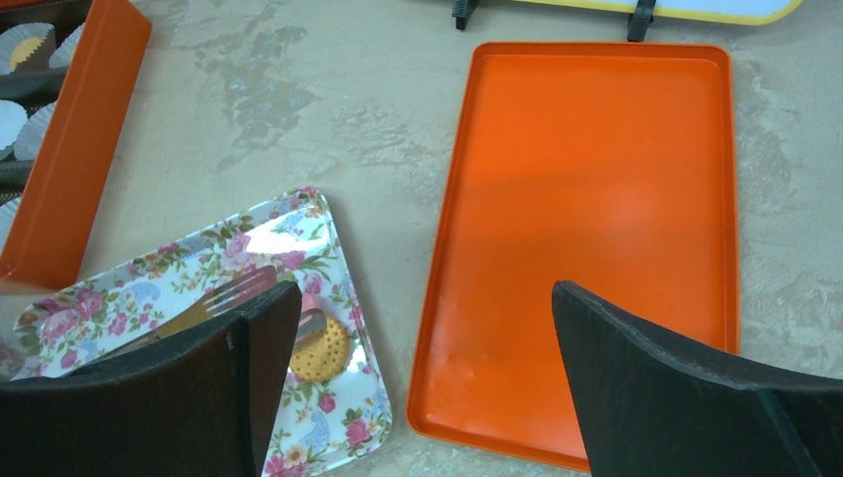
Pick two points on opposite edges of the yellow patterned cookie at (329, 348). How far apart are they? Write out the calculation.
Real size ≈ 4.5 cm
Endpoints: (301, 378), (345, 332)
Apparent size = √((345 − 301)² + (378 − 332)²) = 64 px
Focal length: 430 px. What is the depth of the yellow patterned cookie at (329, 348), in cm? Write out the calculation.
Depth = focal length × real size ÷ apparent size = 430 × 4.5 ÷ 64 = 30.2 cm
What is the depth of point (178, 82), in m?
0.446
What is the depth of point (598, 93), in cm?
35.0
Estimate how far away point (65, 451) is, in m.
0.056
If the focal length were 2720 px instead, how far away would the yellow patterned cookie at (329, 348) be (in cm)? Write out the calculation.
Depth = focal length × real size ÷ apparent size = 2720 × 4.5 ÷ 64 = 191.2 cm
